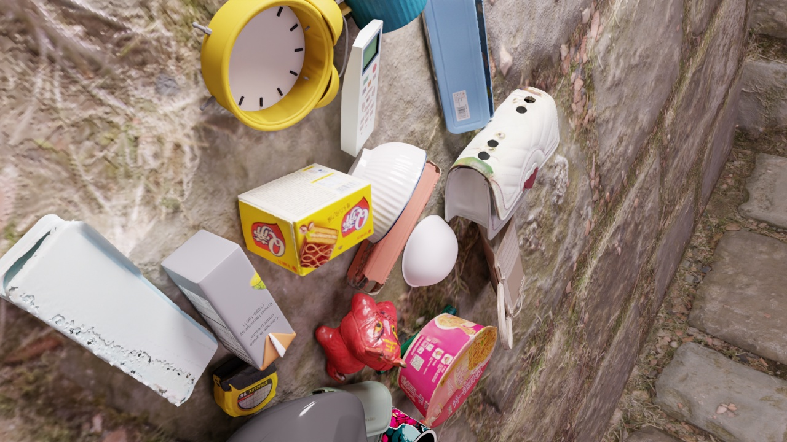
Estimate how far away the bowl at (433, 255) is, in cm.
81.4
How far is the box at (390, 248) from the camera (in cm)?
71.3
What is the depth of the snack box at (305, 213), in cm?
55.6
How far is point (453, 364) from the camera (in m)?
0.826
